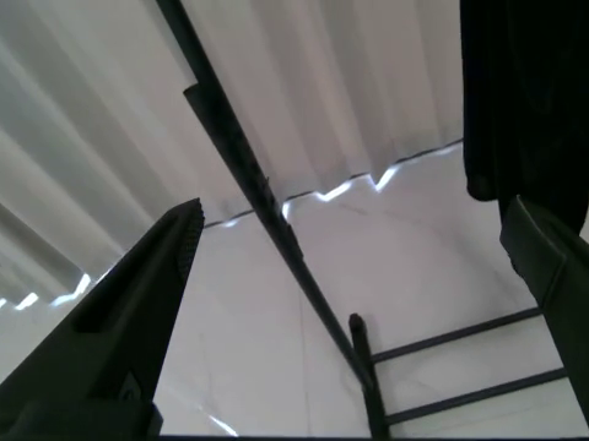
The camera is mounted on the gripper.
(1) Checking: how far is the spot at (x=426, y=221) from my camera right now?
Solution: 114 cm
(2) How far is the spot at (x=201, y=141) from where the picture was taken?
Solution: 124 cm
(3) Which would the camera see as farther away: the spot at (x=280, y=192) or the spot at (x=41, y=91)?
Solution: the spot at (x=280, y=192)
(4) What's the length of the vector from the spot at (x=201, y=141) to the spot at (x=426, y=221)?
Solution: 72 cm
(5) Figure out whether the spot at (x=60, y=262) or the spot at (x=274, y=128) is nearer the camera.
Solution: the spot at (x=274, y=128)
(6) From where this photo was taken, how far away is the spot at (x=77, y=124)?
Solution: 114 cm
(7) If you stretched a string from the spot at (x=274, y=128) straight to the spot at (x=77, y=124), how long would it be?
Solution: 55 cm
